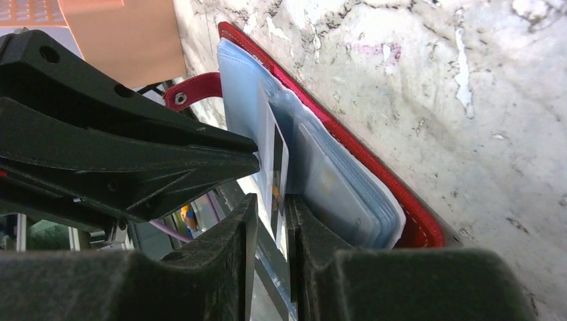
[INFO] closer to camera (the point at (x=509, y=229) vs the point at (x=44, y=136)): the point at (x=509, y=229)
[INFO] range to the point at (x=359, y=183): 103 mm
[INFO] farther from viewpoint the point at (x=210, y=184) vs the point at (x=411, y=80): the point at (x=210, y=184)
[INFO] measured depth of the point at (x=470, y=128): 68 mm
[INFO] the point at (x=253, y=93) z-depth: 156 mm
